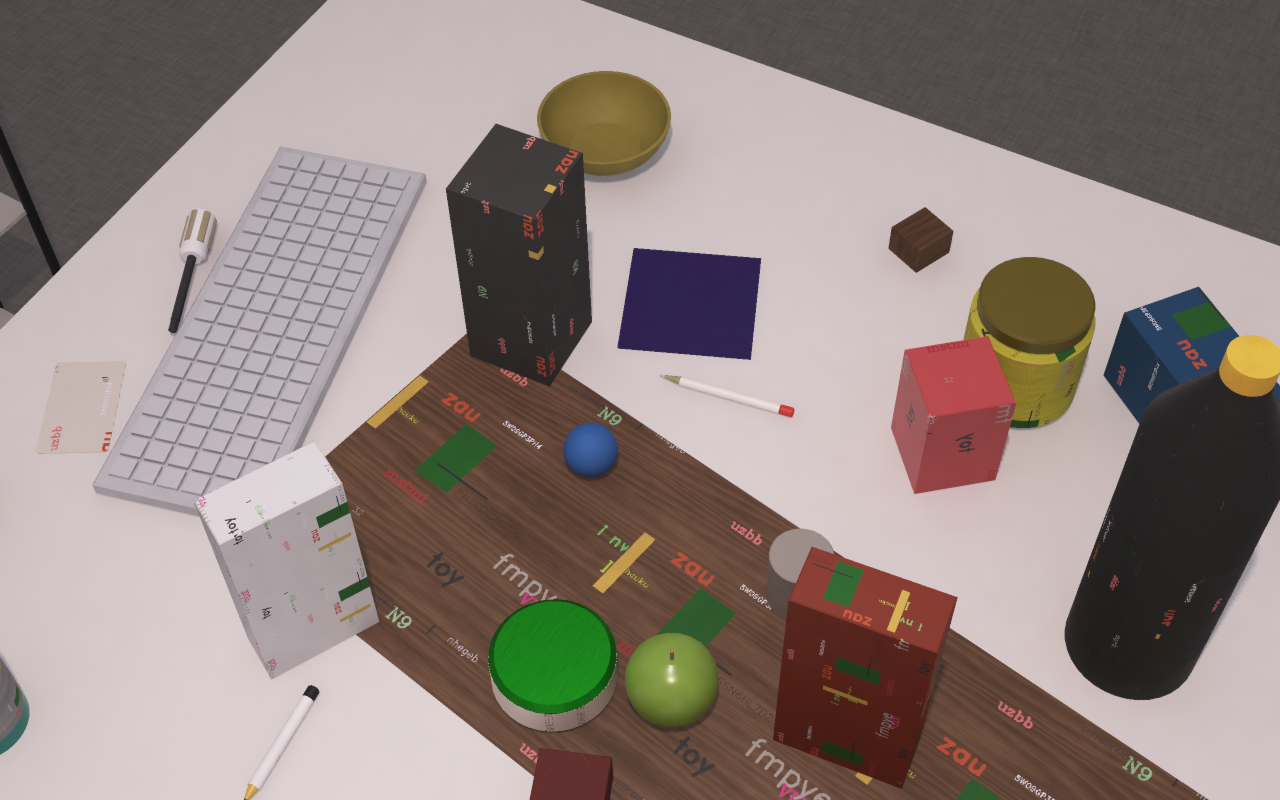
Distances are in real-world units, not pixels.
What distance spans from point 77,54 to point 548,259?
1862mm

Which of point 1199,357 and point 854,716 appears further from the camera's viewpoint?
point 1199,357

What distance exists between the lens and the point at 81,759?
1.12 meters

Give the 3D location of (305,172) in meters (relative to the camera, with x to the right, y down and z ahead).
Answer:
(-0.279, -0.190, 1.422)

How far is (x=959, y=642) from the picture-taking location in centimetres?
116.3

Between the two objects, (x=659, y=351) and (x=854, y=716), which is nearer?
(x=854, y=716)

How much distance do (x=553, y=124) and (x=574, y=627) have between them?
0.50m

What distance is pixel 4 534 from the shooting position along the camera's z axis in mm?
1225

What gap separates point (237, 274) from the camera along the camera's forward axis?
1350 millimetres

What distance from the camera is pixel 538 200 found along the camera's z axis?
3.814 feet

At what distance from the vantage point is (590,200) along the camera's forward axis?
1.42 m

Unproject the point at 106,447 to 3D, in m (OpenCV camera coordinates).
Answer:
(-0.397, 0.035, 1.270)

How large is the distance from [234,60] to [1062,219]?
5.750 feet

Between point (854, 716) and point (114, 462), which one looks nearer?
point (854, 716)

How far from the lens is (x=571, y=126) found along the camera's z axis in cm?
145.9

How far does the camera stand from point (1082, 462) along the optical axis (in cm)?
125.2

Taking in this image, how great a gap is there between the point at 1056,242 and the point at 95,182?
1.71 metres
